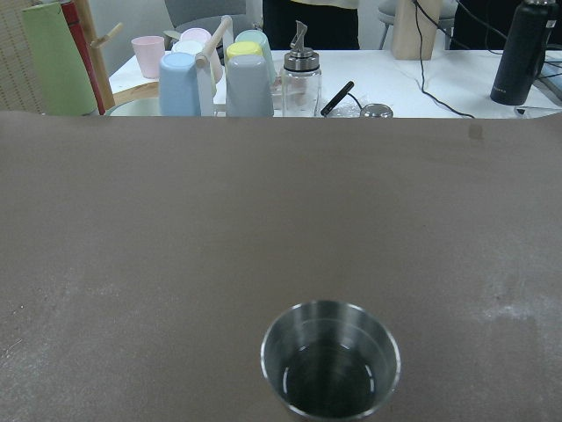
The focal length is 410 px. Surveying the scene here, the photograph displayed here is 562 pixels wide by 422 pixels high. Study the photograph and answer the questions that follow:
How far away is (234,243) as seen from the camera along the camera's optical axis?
358 mm

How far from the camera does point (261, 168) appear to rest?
1.501ft

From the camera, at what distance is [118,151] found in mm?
492

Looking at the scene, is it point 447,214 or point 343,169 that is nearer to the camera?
point 447,214

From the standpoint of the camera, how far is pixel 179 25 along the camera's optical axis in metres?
1.911

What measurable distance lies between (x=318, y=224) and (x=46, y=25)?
0.468 meters

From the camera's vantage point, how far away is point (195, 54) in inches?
24.29

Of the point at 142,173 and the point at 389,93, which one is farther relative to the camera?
the point at 389,93

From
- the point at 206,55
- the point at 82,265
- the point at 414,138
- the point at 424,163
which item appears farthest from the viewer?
the point at 206,55

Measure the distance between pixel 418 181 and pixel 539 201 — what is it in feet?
0.380

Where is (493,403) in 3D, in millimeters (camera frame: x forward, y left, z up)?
(242, -126, -113)

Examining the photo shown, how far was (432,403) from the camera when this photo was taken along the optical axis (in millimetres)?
243

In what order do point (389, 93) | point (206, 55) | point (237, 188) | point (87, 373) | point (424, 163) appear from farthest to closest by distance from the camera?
point (389, 93) → point (206, 55) → point (424, 163) → point (237, 188) → point (87, 373)

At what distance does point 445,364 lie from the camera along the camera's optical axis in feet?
0.865

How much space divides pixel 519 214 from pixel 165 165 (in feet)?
1.213

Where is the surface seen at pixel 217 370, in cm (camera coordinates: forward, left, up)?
(26.2, 4.1, -10.1)

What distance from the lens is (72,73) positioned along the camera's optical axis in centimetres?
59.1

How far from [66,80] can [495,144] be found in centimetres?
58.8

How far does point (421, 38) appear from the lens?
1049 millimetres

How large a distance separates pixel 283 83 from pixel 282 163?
0.633ft

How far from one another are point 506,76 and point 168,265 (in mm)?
795

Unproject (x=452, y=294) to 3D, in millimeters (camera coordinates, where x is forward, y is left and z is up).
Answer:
(309, -130, -61)

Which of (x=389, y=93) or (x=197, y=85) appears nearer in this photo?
(x=197, y=85)
